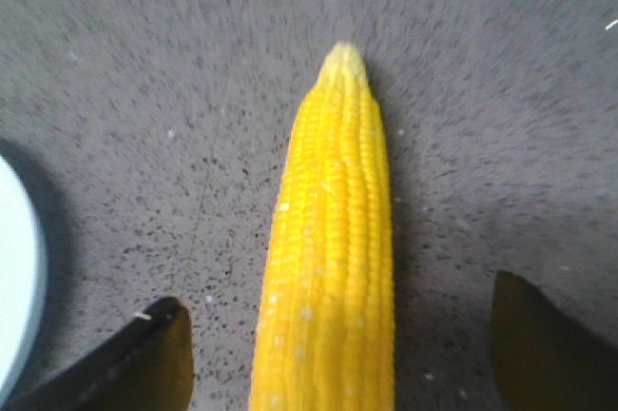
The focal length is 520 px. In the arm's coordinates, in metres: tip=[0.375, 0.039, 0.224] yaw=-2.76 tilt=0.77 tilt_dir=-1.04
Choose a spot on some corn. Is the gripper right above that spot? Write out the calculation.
Corn: pixel (322, 379)
Going straight down, the gripper lands at: (375, 358)
Gap right in the image ≈ -0.017 m
Gap up in the image ≈ -0.007 m
Image right, in the arm's axes = (cos(yaw), sin(yaw)) = (cos(-2.76), sin(-2.76)) = (-0.928, -0.372)
Image up, in the arm's axes = (-sin(yaw), cos(yaw)) = (0.372, -0.928)
Move = gap right · image right + gap up · image up = -0.017 · (-0.928, -0.372) + (-0.007) · (0.372, -0.928) = (0.013, 0.013) m
Goal = tip + move = (0.375, 0.039) + (0.013, 0.013) = (0.388, 0.052) m
Distance to move = √(0.013² + 0.013²) = 0.018 m
Lined up (within 0.02 m)? 0.018 < 0.02, so yes
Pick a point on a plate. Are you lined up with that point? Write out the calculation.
Plate: pixel (22, 242)
Going straight down, the gripper lands at: (375, 358)
Gap right in the image ≈ -0.159 m
Gap up in the image ≈ 0.056 m
Image right, in the arm's axes = (cos(yaw), sin(yaw)) = (cos(-2.76), sin(-2.76)) = (-0.928, -0.372)
Image up, in the arm's axes = (-sin(yaw), cos(yaw)) = (0.372, -0.928)
Move = gap right · image right + gap up · image up = -0.159 · (-0.928, -0.372) + 0.056 · (0.372, -0.928) = (0.168, 0.007) m
Goal = tip + move = (0.375, 0.039) + (0.168, 0.007) = (0.543, 0.046) m
Distance to move = √(0.168² + 0.007²) = 0.168 m
Lined up (within 0.02 m)? 0.168 ≥ 0.02, so no
